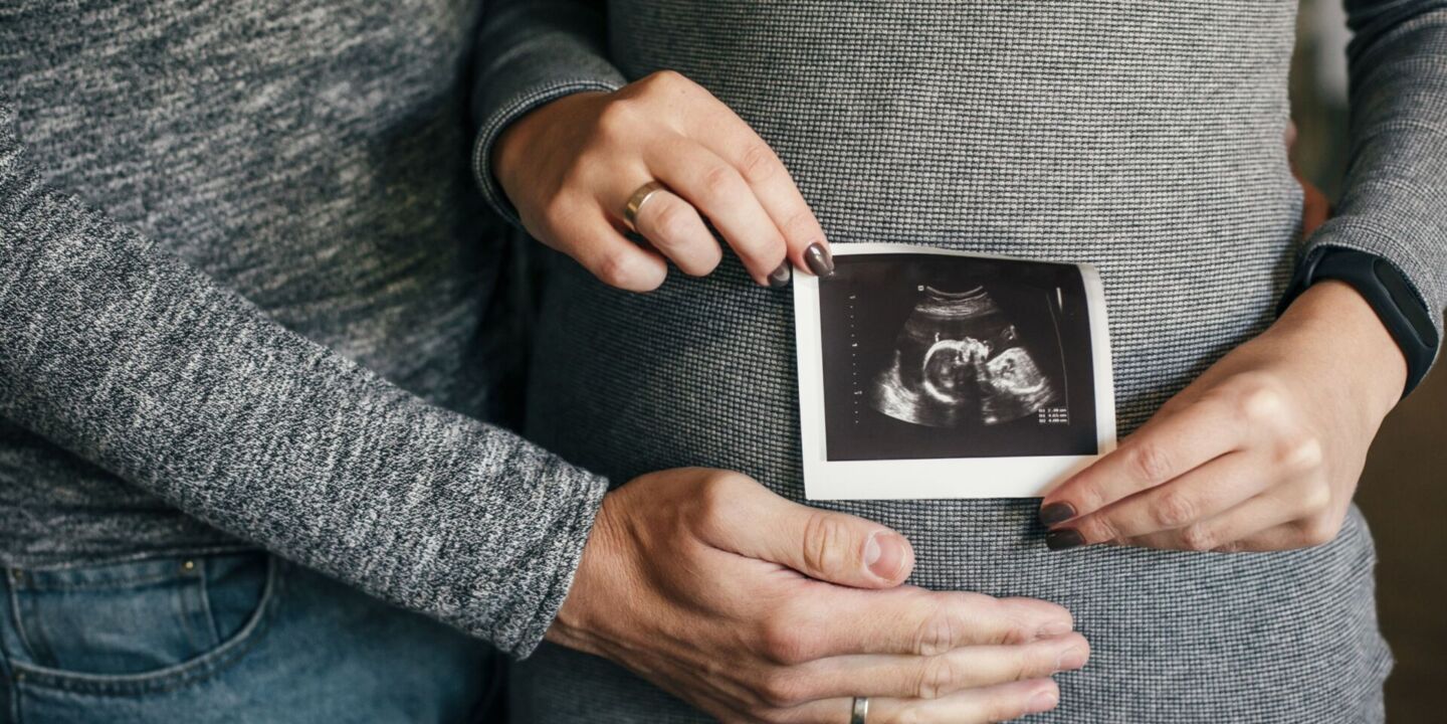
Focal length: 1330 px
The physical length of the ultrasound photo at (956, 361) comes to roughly 10 centimetres.
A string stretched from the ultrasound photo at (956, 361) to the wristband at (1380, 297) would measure 14 centimetres.
